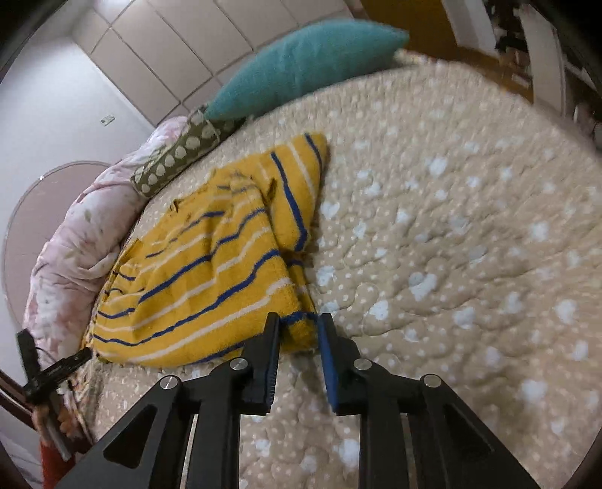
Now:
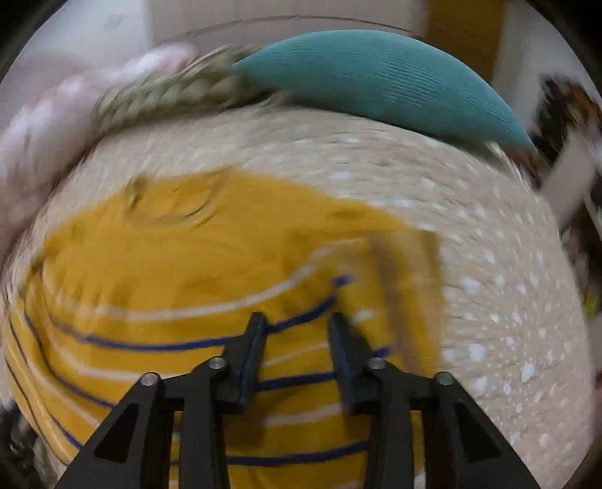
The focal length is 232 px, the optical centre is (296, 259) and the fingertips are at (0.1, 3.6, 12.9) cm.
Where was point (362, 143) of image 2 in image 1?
[288, 118]
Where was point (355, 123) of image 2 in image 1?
[285, 108]
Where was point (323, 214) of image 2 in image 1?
[262, 159]
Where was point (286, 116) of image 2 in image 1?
[250, 128]
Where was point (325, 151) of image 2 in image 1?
[270, 135]
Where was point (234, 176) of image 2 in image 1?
[220, 170]
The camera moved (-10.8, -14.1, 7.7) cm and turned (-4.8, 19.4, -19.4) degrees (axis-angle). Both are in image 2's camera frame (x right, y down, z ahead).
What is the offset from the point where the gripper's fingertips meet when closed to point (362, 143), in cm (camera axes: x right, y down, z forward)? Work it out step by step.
Same point in image 1: (288, 118)
Lens distortion: noticeable, but triangulation still works here
Corrected for the turn = (288, 118) rotated by (4.8, -19.4, 19.4) degrees = (262, 76)
Disparity in x = 262 − 362 = -100 px
Pixels from centre = 262 − 296 = -34 px
Depth = (focal length × move right − pixels from centre × move ahead) ÷ disparity = (232 × (-10.8) − (-34) × 7.7) ÷ (-100) = (-2505.6 − (-261.8)) ÷ (-100) = -2243.8 ÷ (-100) = 22.4 cm
Right of the camera ≈ 7.2 cm
Down from the camera ≈ -12.6 cm
Offset = (right, down, depth) − fingertips = (7.2, -12.6, 22.4) − (0.1, 3.6, 12.9) = (7.1, -16.2, 9.5) cm
If I closed now, would that point be between the fingertips? no
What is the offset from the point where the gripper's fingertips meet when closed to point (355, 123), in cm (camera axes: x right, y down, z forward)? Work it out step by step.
Same point in image 1: (285, 108)
Lens distortion: noticeable, but triangulation still works here
Corrected for the turn = (285, 108) rotated by (4.8, -19.4, 19.4) degrees = (262, 64)
Disparity in x = 262 − 355 = -93 px
Pixels from centre = 262 − 296 = -34 px
Depth = (focal length × move right − pixels from centre × move ahead) ÷ disparity = (232 × (-10.8) − (-34) × 7.7) ÷ (-93) = (-2505.6 − (-261.8)) ÷ (-93) = -2243.8 ÷ (-93) = 24.1 cm
Right of the camera ≈ 7.2 cm
Down from the camera ≈ -16.6 cm
Offset = (right, down, depth) − fingertips = (7.2, -16.6, 24.1) − (0.1, 3.6, 12.9) = (7.1, -20.2, 11.2) cm
If I closed now, would that point be between the fingertips? no
